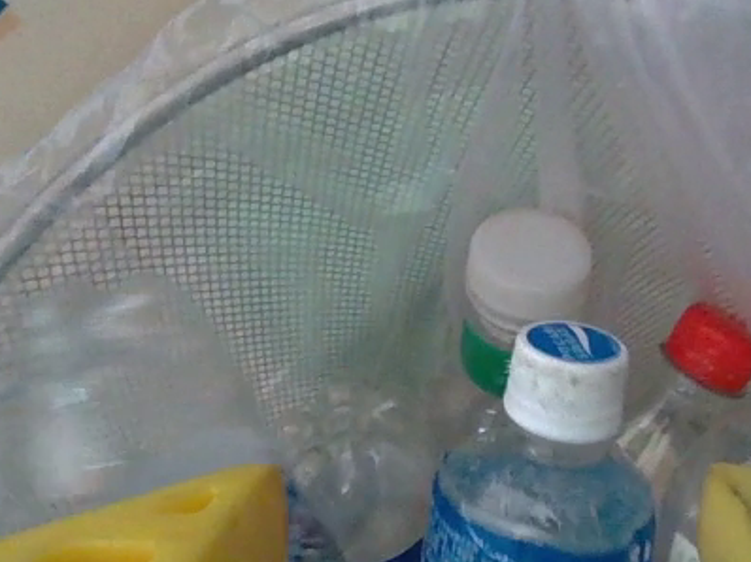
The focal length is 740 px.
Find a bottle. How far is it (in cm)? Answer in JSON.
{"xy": [536, 559], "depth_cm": 18.2}
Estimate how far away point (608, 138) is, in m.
0.207
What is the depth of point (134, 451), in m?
0.222
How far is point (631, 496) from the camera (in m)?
0.190
